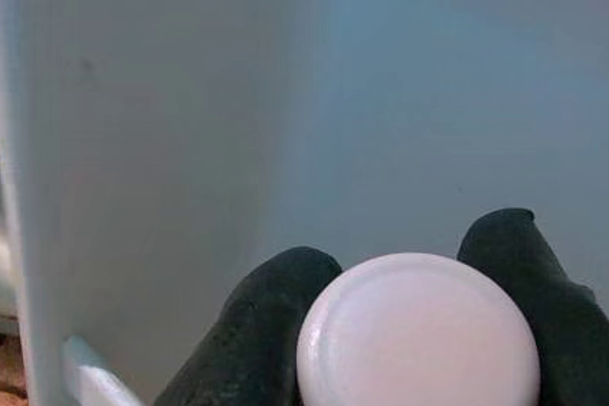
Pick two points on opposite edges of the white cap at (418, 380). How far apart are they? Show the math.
Actual size: about 2.7 cm
Edges: (302, 402), (537, 358)
Size in pixels = sqrt((537 - 302)^2 + (402 - 358)^2) = 239 px
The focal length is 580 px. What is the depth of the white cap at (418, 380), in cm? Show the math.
Distance from the camera = focal length * actual size / size in pixels = 580 * 2.7 / 239 = 6.6 cm
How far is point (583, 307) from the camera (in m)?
0.070
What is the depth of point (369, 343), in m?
0.066
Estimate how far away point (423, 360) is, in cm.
6.5
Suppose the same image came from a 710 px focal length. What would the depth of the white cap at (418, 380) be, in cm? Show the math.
Distance from the camera = focal length * actual size / size in pixels = 710 * 2.7 / 239 = 8.0 cm
